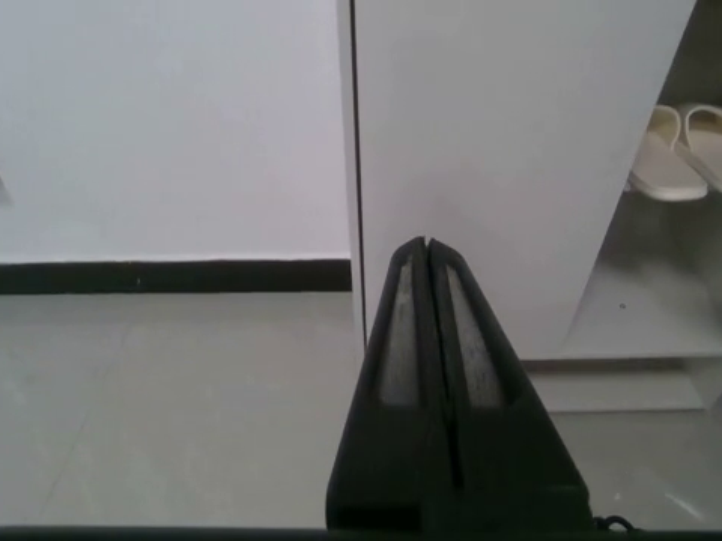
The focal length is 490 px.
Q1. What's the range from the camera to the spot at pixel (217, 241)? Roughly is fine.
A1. 0.66m

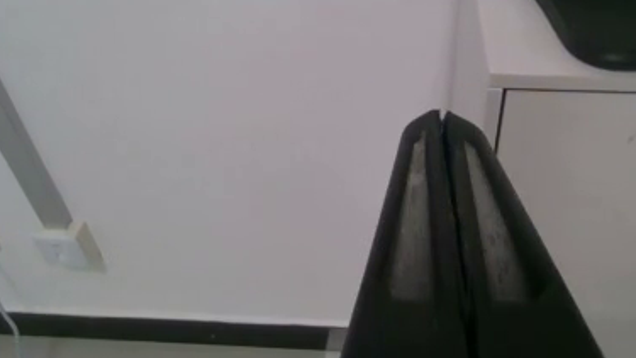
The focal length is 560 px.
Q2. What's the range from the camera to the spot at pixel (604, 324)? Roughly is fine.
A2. 0.37m

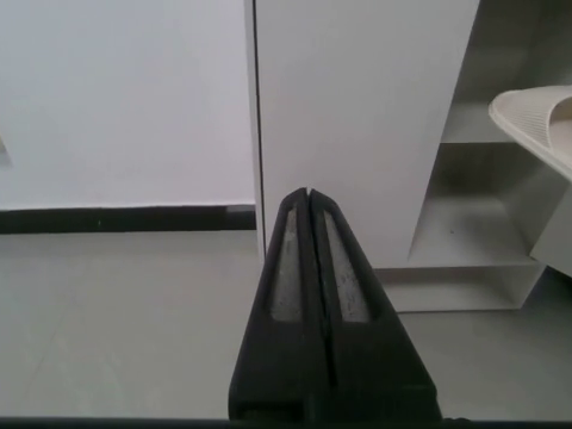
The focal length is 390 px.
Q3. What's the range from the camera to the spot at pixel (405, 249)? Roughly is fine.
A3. 0.54m

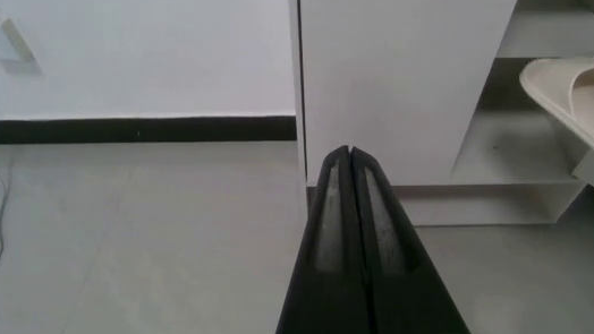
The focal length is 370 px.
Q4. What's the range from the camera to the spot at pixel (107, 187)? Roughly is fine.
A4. 0.67m

